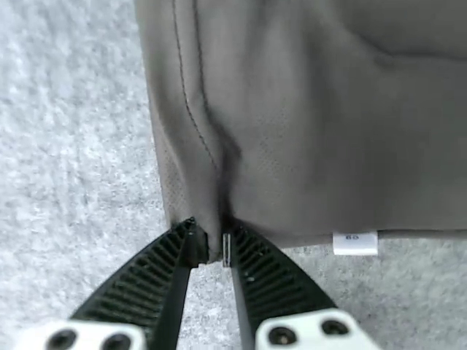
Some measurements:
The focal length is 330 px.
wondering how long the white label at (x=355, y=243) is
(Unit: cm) about 1.8 centimeters
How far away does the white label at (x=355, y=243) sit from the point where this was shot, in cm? about 13.8 centimeters
